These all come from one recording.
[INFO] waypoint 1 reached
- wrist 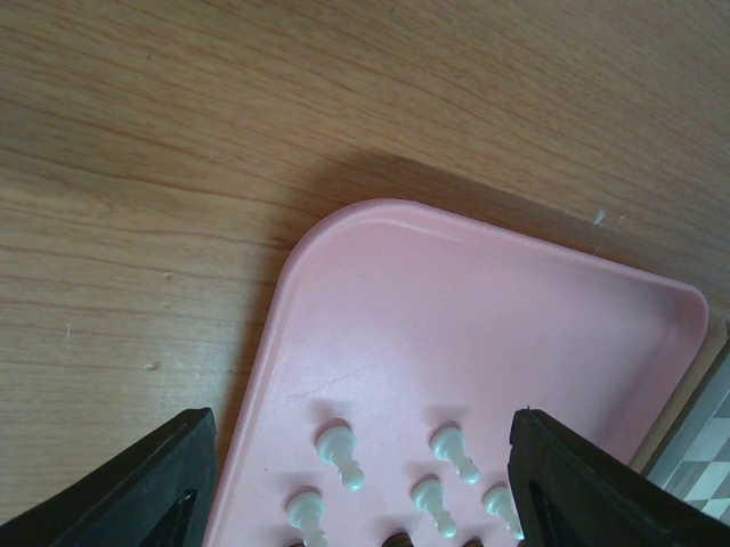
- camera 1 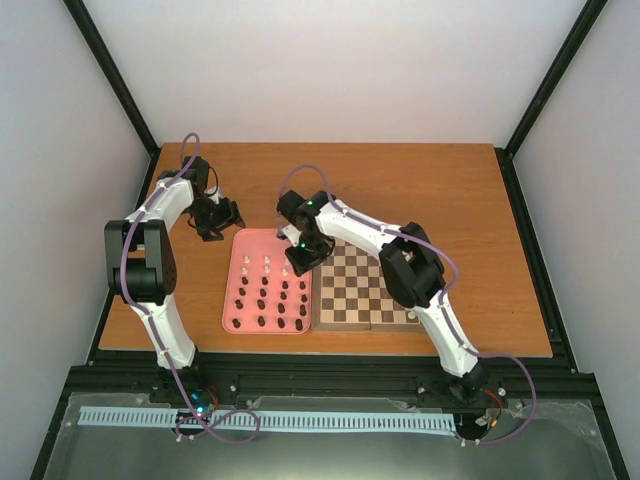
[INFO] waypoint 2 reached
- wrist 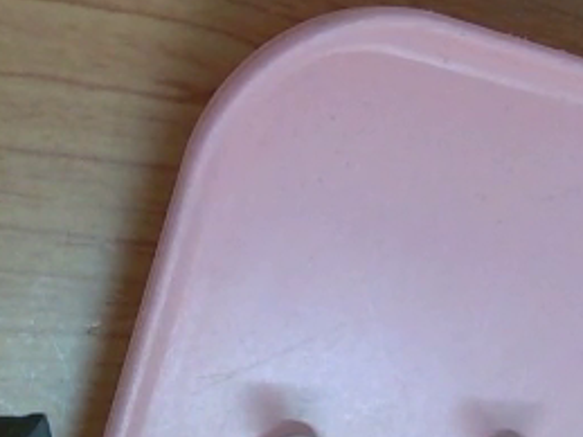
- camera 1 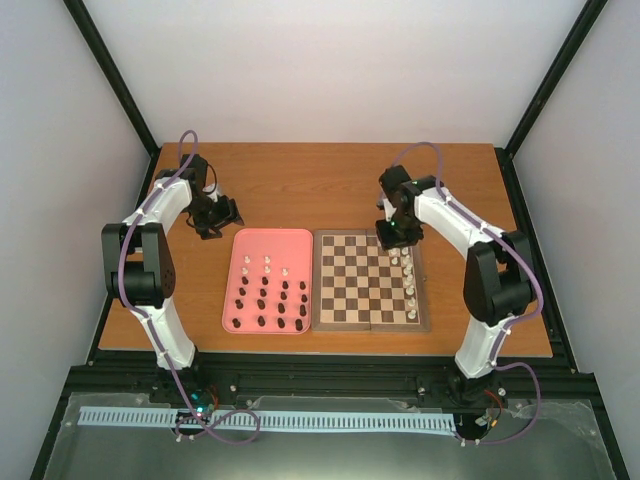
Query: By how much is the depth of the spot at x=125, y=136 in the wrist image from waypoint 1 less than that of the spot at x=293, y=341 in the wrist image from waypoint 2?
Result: 6.3cm
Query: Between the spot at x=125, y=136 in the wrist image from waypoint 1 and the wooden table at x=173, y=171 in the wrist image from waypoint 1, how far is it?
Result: 1.4cm
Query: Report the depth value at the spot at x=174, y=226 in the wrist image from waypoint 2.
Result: 14.5cm
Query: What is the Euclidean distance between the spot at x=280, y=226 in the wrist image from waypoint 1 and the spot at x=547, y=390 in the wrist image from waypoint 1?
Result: 15.4cm
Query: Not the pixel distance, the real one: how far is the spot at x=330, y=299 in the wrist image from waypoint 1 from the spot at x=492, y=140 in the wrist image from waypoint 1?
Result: 7.7cm
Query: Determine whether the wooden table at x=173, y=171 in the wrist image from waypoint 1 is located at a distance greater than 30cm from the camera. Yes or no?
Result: no
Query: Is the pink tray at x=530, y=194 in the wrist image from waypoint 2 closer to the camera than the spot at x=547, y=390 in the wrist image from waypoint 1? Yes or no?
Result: yes
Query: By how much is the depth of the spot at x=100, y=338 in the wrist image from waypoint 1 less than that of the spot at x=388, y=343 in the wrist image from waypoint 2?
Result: 5.4cm
